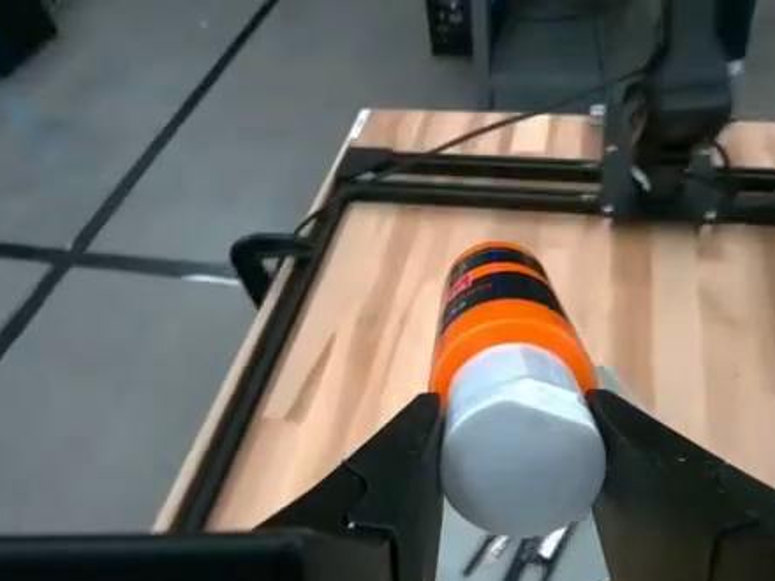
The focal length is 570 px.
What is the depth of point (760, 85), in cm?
220.3
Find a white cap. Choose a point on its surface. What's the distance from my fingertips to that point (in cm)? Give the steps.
Where the fingertips would meet: at (519, 422), depth ≈ 11.0 cm
White cap: at (524, 446), depth ≈ 8.7 cm
Ahead = object depth − fingertip depth = 8.7 − 11.0 = -2.3 cm
Right of the fingertips ≈ -0.1 cm
Down from the fingertips ≈ 0.0 cm
Straight-line distance = √(ahead² + right² + down²) = √((-2.3)² + (-0.1)² + 0.0²) = 2.3 cm
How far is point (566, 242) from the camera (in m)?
0.63
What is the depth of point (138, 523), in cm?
137.0
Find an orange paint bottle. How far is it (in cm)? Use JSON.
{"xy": [511, 379], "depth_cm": 9.0}
